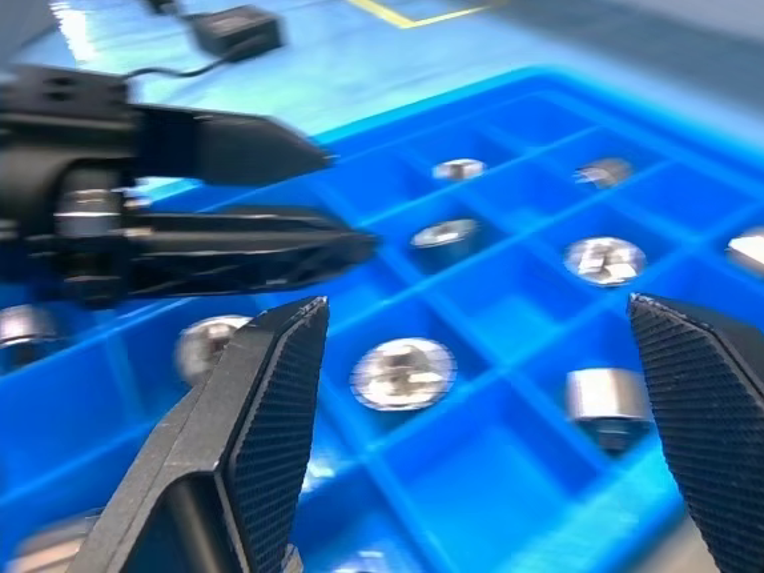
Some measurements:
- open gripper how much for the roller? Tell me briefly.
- For the roller, the width is 4.0 cm.
